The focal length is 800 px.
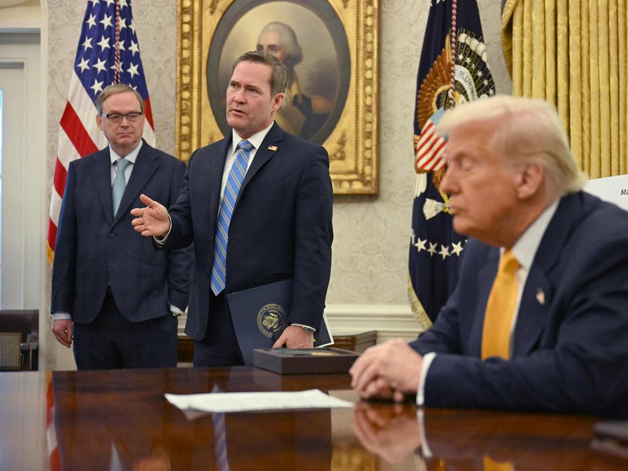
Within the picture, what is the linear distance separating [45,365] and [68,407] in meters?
4.44

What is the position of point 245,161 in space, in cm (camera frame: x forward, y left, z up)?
(346, 29, 32)

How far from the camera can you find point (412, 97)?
18.9ft

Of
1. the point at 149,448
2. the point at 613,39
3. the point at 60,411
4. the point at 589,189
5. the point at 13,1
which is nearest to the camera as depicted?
the point at 149,448

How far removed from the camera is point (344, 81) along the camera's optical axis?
576cm

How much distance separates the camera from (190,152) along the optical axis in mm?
5840

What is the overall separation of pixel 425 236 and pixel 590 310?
12.2 ft

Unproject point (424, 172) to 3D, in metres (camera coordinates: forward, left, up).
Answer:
(5.31, -0.73, 0.42)

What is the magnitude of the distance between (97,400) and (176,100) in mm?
4347

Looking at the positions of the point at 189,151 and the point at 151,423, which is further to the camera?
the point at 189,151

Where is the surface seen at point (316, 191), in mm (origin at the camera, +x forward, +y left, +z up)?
(3432, -9, 187)

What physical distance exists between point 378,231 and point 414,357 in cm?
407

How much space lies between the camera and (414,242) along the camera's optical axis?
17.5 feet

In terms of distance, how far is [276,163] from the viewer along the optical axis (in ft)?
11.3

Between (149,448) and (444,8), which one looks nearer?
(149,448)

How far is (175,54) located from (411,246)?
89.9 inches

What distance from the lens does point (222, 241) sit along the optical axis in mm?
3352

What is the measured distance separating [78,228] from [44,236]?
1.80 meters

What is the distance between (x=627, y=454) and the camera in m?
1.27

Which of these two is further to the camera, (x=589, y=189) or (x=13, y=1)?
(x=13, y=1)

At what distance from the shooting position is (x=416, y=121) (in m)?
5.38

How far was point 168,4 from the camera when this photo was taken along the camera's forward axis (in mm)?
5996

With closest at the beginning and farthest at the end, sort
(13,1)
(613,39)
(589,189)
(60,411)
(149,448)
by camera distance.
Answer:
(149,448) → (60,411) → (589,189) → (613,39) → (13,1)
